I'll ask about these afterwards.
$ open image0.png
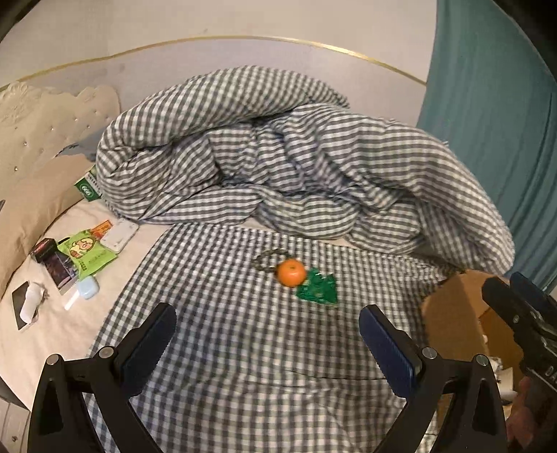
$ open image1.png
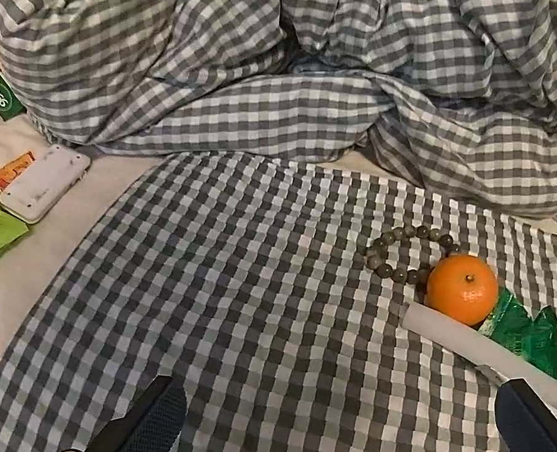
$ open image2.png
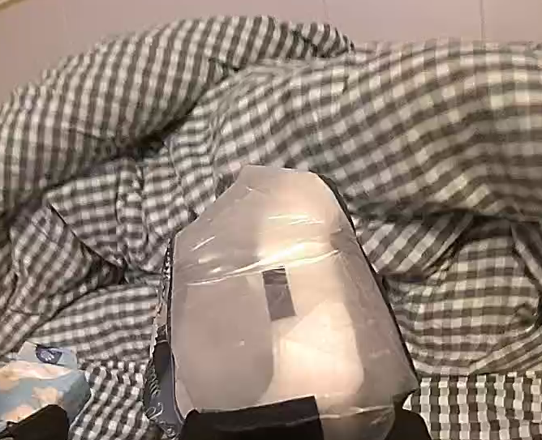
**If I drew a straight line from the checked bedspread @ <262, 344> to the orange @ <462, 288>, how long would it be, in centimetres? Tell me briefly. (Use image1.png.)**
About 14.7 centimetres.

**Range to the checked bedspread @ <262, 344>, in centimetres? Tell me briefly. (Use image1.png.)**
About 24.4 centimetres.

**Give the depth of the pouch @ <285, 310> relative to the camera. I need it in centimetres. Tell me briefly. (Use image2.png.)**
It's 10.2 centimetres away.

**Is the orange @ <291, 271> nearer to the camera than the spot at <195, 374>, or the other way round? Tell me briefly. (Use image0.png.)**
The spot at <195, 374>.

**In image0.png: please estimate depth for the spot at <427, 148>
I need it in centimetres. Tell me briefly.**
It's 36.7 centimetres away.

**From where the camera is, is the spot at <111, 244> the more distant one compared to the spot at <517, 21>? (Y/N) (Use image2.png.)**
N

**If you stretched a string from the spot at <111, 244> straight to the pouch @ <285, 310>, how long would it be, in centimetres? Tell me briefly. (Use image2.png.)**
Roughly 55.0 centimetres.

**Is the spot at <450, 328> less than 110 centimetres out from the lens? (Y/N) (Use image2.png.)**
Y

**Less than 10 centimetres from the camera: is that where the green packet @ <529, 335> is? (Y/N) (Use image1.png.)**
N

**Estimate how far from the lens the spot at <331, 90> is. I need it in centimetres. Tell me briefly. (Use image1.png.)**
35.0 centimetres, roughly.

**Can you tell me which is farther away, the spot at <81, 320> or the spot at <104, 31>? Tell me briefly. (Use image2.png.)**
The spot at <104, 31> is more distant.

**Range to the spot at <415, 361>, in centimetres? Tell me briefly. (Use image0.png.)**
That's 6.0 centimetres.

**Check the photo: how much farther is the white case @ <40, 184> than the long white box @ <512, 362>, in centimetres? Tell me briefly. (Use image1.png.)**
Depth difference is 13.9 centimetres.

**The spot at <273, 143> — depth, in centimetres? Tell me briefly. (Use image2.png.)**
45.4 centimetres, roughly.

